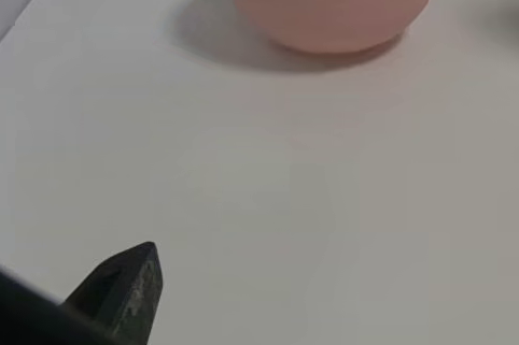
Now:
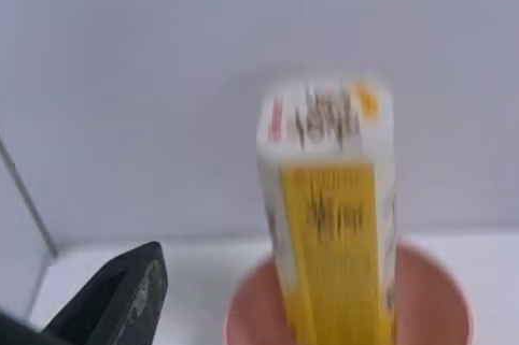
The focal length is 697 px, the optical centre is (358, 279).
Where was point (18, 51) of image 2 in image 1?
out of view
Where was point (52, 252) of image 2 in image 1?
out of view
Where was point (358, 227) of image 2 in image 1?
out of view
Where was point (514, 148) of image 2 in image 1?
out of view
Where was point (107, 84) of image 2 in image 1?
out of view
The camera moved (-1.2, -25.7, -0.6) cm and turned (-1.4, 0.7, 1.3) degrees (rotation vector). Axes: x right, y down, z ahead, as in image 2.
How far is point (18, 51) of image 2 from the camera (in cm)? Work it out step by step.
Same point in image 1: out of view, so can't triangulate
Depth by eye ≈ 44.7 cm
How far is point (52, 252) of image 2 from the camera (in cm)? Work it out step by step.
Same point in image 1: out of view, so can't triangulate
Depth by eye ≈ 57.5 cm
